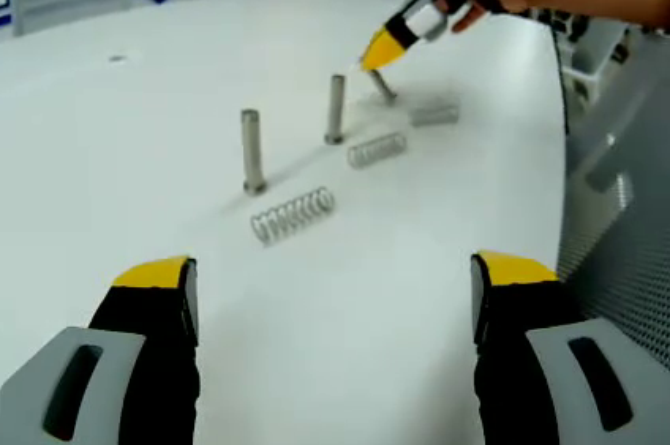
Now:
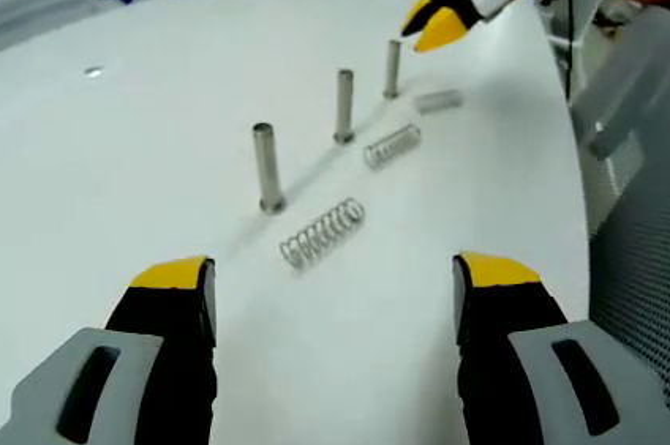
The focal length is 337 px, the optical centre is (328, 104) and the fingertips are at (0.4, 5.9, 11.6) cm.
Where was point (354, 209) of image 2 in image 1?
[325, 197]
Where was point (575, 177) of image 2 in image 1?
[557, 191]
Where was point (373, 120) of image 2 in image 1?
[364, 126]
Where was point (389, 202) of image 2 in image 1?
[367, 198]
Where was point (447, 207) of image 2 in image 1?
[423, 208]
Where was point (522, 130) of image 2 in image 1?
[512, 146]
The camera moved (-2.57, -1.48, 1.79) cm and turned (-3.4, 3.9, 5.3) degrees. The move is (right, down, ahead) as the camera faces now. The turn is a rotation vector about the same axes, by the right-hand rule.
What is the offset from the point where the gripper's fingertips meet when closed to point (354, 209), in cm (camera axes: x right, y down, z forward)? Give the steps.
In image 1: (325, 197)
Lens distortion: small
Corrected for the turn = (325, 197) rotated by (3.4, -3.9, -5.3) degrees = (310, 177)
Parallax in x = 310 - 354 = -44 px
Pixels from centre = 310 - 328 = -18 px
Depth = (focal length * move right - pixels from centre * move ahead) / parallax = (337 * (-2.57) - (-18) * 1.79) / (-44) = (-866.09 - (-32.22)) / (-44) = -833.87 / (-44) = 19.0 cm
Right of the camera ~ 1.5 cm
Down from the camera ~ 6.1 cm
Offset = (right, down, depth) - fingertips = (1.5, 6.1, 19.0) - (0.4, 5.9, 11.6) = (1.1, 0.2, 7.4) cm
Between the fingers? no
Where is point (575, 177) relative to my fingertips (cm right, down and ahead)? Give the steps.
In image 1: (557, 191)
Lens distortion: too large to triangulate
Estimated depth ~ 21.5 cm
Right of the camera ~ 20.1 cm
Down from the camera ~ 6.0 cm
Offset = (right, down, depth) - fingertips = (20.1, 6.0, 21.5) - (0.4, 5.9, 11.6) = (19.7, 0.1, 9.9) cm
Between the fingers? no
